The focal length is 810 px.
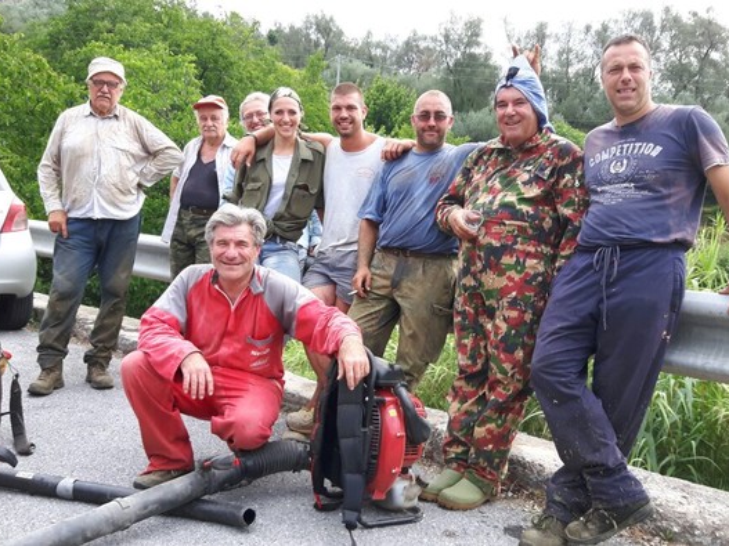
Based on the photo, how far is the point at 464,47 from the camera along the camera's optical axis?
200ft

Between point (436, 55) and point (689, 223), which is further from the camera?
point (436, 55)

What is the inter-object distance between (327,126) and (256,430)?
31.2m

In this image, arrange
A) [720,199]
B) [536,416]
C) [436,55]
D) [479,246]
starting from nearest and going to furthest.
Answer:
[720,199], [479,246], [536,416], [436,55]

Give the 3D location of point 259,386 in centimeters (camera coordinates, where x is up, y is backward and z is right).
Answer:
(-50, -360, -47)

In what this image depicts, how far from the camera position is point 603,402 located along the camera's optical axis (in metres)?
3.08

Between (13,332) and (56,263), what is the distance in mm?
1837

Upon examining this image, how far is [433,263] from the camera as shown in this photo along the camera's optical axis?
3.92 metres

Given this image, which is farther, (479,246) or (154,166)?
(154,166)

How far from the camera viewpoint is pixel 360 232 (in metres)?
4.16

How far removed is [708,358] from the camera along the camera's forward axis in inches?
126

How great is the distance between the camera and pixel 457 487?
134 inches

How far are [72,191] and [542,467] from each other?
3338 millimetres

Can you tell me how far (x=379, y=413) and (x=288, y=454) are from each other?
1.72ft

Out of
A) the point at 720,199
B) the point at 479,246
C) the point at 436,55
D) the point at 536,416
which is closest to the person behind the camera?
the point at 720,199

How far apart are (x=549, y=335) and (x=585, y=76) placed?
57.0 meters

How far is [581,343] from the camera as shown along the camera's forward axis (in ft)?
10.1

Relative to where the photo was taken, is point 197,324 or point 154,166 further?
point 154,166

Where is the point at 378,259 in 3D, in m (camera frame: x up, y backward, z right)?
(0.07, -4.05, 0.07)

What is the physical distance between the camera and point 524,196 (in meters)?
3.34

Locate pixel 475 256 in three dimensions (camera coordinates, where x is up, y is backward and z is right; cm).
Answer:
(7, -347, 47)

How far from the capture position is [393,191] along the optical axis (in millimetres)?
4041

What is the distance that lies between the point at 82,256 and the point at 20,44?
1271cm
